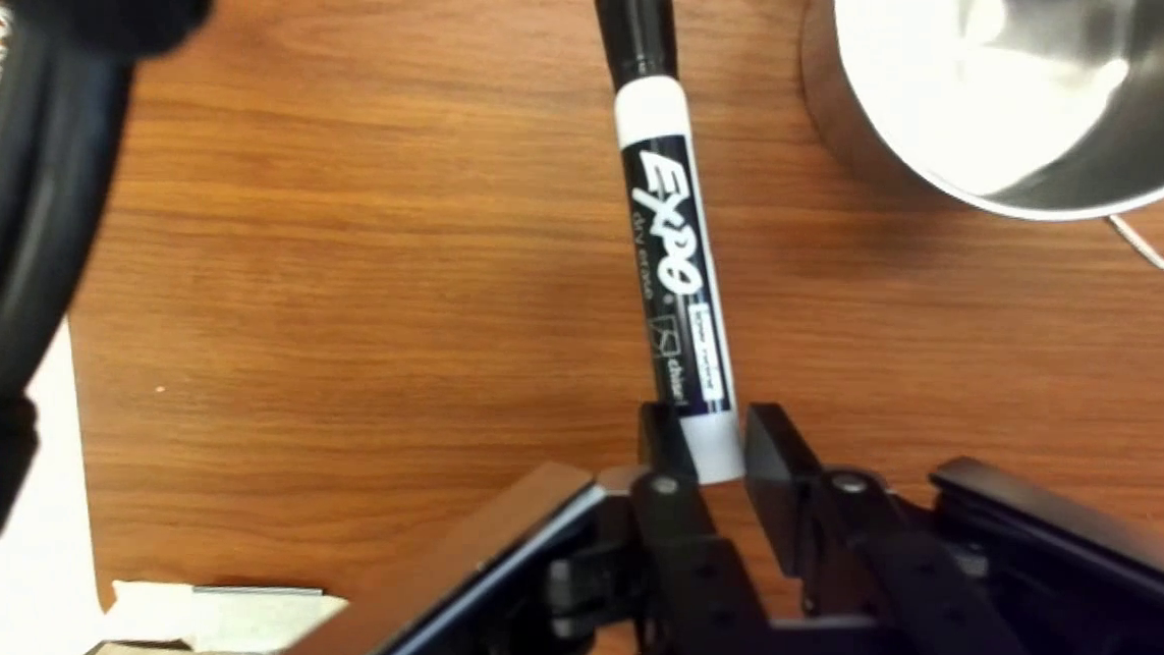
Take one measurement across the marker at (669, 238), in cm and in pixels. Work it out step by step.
Actual size ≈ 1.7 cm
Endpoints: (634, 244), (706, 233)
Apparent size = √((706 - 634)² + (244 - 233)²) = 73 px
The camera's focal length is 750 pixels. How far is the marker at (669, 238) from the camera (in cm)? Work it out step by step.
Depth = focal length · actual size / apparent size = 750 · 1.7 / 73 = 17.5 cm
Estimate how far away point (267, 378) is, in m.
0.271
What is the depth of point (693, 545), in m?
0.103
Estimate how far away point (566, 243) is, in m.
0.248
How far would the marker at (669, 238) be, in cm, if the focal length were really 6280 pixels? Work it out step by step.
Depth = focal length · actual size / apparent size = 6280 · 1.7 / 73 = 146.2 cm
